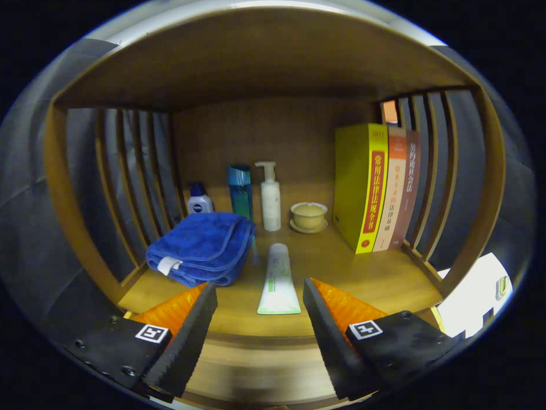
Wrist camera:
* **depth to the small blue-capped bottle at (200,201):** 50.9 cm
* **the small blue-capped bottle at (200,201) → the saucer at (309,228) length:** 32.1 cm
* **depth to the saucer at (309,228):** 52.8 cm
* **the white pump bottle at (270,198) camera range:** 49.5 cm
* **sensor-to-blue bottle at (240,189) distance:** 49.8 cm
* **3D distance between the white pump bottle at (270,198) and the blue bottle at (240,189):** 8.2 cm
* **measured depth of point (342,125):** 46.1 cm
